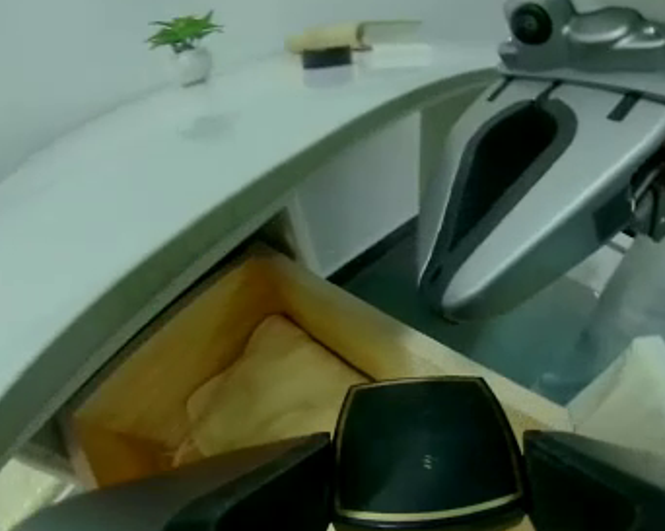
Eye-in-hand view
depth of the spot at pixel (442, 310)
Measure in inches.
3.7 in.
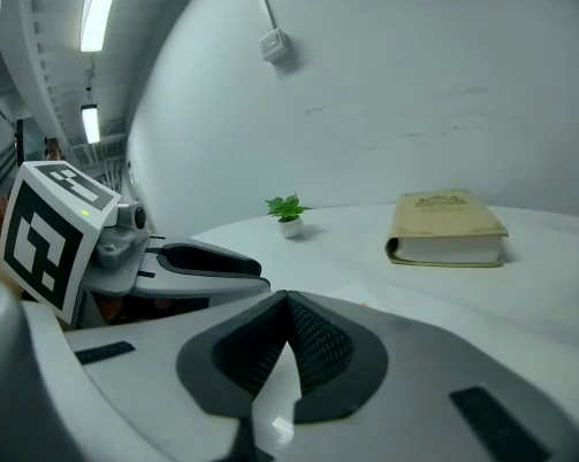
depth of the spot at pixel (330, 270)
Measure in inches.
10.8 in.
